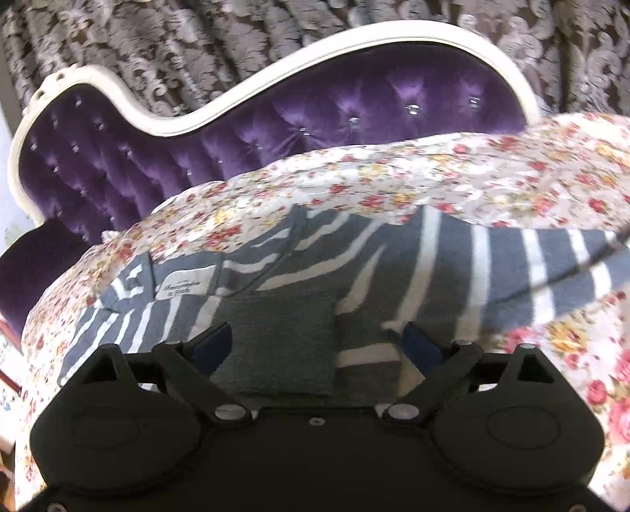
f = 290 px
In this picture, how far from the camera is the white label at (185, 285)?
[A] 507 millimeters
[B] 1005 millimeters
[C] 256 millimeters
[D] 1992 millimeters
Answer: C
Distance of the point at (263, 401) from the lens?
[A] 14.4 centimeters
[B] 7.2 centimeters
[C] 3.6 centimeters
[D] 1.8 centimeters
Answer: A
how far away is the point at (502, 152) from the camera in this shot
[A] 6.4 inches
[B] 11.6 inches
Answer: B
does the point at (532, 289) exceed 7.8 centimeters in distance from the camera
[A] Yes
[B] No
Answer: A
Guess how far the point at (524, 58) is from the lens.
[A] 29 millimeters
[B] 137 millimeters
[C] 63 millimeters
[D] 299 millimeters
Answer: D
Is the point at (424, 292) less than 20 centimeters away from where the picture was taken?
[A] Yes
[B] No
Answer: A
